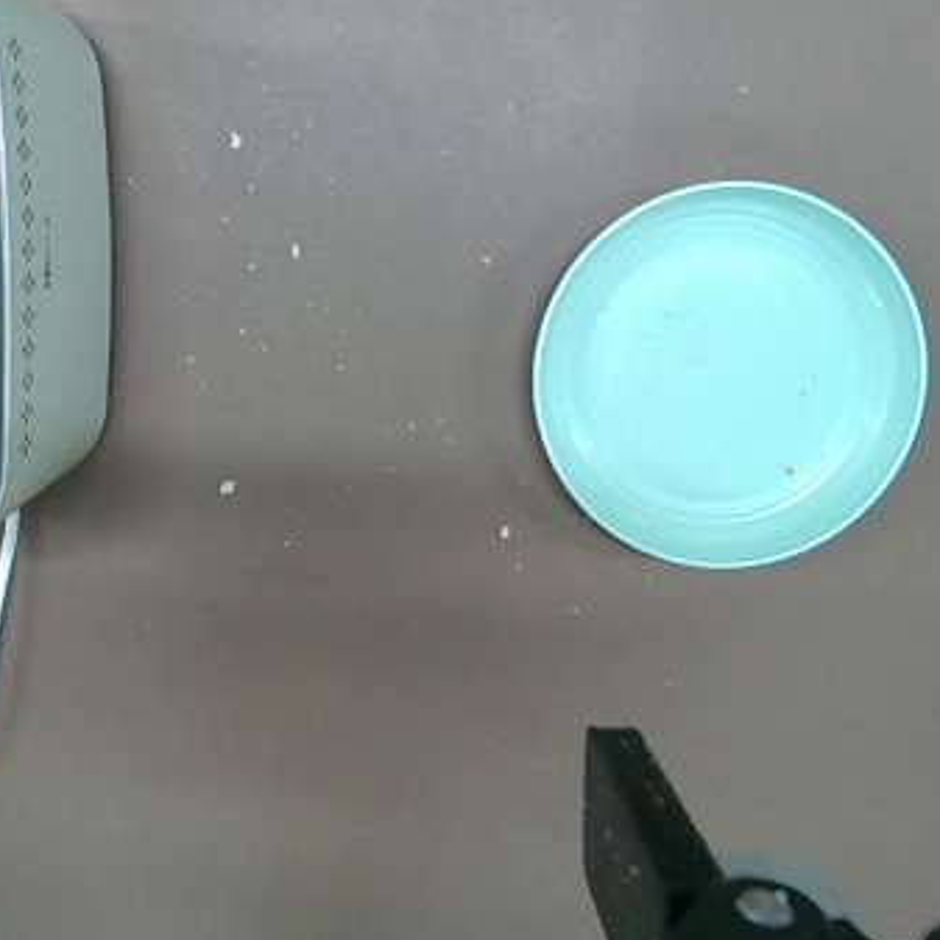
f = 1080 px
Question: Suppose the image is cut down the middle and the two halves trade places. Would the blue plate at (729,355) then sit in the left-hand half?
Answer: Yes.

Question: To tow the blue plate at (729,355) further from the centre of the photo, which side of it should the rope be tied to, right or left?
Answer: Right.

